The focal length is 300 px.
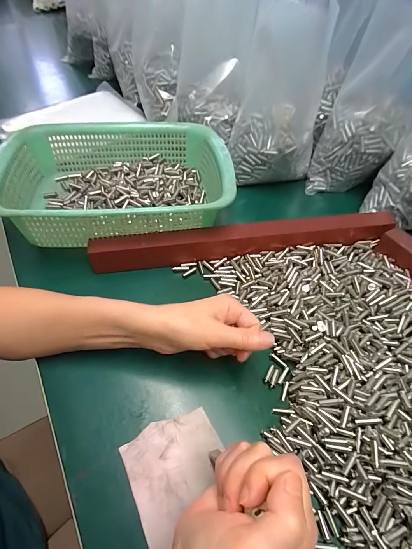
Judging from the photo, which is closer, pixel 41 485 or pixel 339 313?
pixel 339 313

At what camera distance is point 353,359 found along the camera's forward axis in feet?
0.96

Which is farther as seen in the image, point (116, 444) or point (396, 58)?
point (396, 58)

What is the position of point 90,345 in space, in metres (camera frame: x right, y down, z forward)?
(-0.116, 0.073, 0.282)

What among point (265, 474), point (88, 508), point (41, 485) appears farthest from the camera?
point (41, 485)

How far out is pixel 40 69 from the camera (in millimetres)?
1336

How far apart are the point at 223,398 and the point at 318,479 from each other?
11.0 cm

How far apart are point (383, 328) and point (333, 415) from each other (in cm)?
13.2

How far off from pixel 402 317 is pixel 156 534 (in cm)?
33.0

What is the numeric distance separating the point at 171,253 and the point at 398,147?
1.143ft

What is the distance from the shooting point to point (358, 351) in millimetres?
298

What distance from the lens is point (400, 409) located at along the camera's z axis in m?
0.26

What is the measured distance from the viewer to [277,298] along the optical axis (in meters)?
0.35

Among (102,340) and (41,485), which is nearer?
(102,340)

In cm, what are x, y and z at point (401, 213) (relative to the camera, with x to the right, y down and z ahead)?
(26.9, -7.8, 43.8)

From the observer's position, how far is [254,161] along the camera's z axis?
0.48 meters

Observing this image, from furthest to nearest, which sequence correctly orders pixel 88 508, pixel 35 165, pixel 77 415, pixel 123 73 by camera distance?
1. pixel 123 73
2. pixel 35 165
3. pixel 77 415
4. pixel 88 508

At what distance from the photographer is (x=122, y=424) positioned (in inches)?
10.15

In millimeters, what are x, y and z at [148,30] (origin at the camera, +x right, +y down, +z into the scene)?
(-109, -435, 607)

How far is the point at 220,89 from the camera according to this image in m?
0.55

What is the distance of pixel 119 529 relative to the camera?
0.20 metres

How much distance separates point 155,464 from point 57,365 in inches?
5.62

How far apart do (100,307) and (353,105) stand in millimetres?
448
